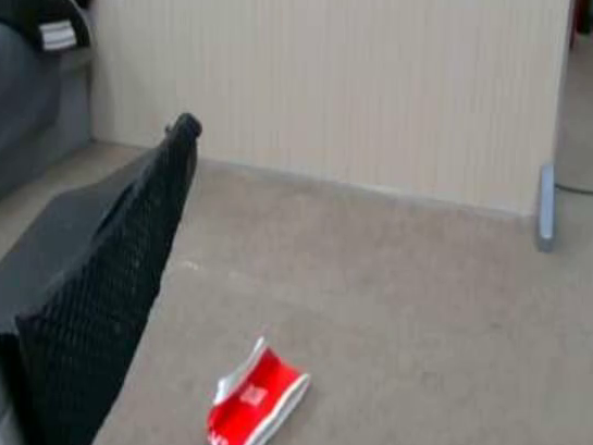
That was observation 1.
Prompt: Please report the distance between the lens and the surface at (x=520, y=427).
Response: 75.1 cm.

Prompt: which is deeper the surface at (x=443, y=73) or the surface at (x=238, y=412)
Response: The surface at (x=443, y=73).

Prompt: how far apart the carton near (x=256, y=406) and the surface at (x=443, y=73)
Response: 77.1 cm.

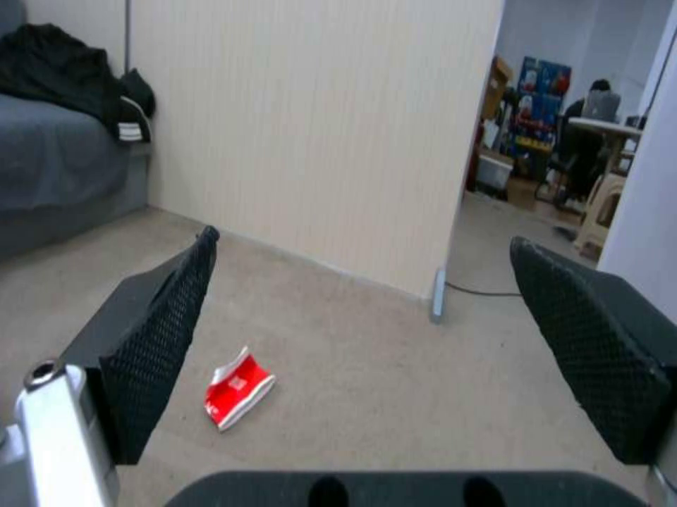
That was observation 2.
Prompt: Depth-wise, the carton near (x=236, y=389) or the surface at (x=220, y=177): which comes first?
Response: The carton near (x=236, y=389).

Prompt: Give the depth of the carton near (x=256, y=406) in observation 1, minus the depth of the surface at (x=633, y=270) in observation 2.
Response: -32.3 cm.

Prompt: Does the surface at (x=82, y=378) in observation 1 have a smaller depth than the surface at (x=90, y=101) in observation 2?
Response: Yes.

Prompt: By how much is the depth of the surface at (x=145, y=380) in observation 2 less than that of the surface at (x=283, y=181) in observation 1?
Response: 134.0 cm.

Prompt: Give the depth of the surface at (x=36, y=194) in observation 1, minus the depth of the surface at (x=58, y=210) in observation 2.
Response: 29.0 cm.

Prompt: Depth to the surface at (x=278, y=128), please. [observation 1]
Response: 141.3 cm.

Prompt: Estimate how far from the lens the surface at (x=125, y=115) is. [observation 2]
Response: 121.9 cm.

